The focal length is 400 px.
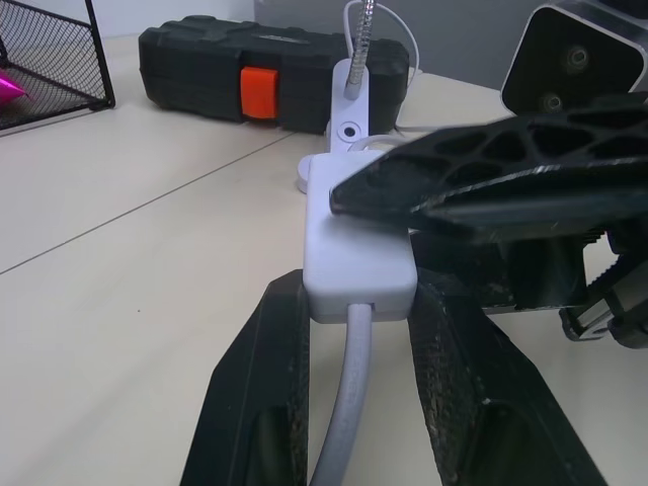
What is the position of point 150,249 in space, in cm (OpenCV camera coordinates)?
(-9.8, 0.2, 22.6)

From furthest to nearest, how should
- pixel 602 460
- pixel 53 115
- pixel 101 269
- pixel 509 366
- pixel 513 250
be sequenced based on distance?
pixel 53 115, pixel 101 269, pixel 602 460, pixel 513 250, pixel 509 366

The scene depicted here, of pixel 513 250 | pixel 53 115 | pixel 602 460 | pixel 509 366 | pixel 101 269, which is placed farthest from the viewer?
pixel 53 115

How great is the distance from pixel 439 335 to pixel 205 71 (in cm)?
33.8

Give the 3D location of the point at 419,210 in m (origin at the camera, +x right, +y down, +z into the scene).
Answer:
(0.019, -0.007, 0.081)

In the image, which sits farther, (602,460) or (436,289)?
(602,460)

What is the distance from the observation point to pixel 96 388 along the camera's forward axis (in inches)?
6.26

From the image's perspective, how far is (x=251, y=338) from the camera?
7.0 cm

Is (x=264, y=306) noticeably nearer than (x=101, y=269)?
Yes

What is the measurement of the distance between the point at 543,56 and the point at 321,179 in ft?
0.306

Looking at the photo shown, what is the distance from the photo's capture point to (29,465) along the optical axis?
0.135 m

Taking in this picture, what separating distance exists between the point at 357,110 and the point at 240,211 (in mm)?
116

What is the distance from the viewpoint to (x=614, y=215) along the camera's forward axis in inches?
2.85

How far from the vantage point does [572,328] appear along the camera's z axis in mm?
133

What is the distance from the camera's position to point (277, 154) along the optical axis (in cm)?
32.7

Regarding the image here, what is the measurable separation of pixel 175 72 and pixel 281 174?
14.6 cm

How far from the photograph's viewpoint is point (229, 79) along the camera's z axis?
337mm

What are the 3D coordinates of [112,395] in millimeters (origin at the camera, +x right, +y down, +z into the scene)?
(-84, 60, 157)

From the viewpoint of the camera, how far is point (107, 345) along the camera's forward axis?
17.5 cm

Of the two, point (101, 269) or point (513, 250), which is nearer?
point (513, 250)

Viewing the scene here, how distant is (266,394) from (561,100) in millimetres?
136

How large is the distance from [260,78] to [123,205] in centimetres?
15.5

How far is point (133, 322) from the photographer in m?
0.185
